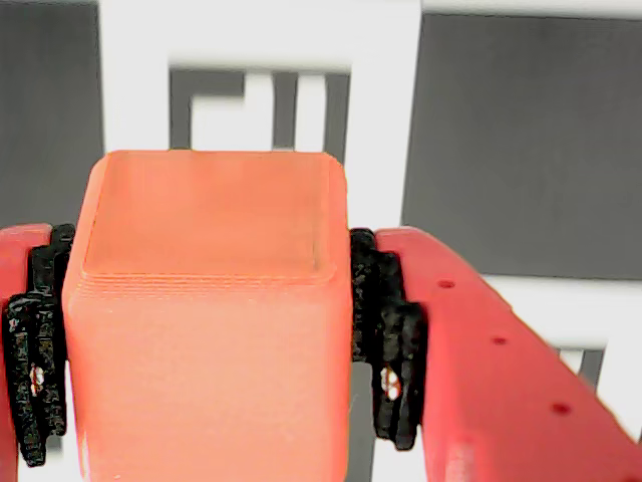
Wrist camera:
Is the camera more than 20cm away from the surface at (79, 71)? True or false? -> False.
